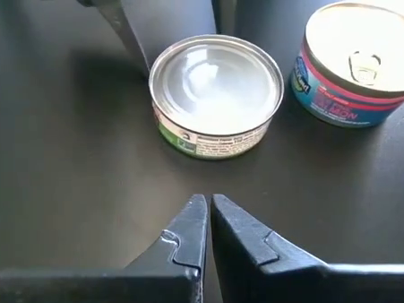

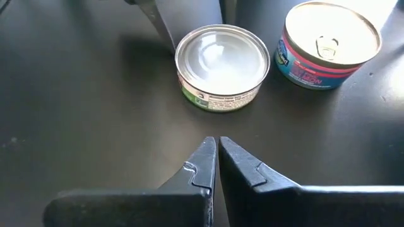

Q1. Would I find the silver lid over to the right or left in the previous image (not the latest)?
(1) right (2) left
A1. 1

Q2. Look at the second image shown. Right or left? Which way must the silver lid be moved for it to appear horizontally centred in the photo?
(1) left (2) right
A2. 1

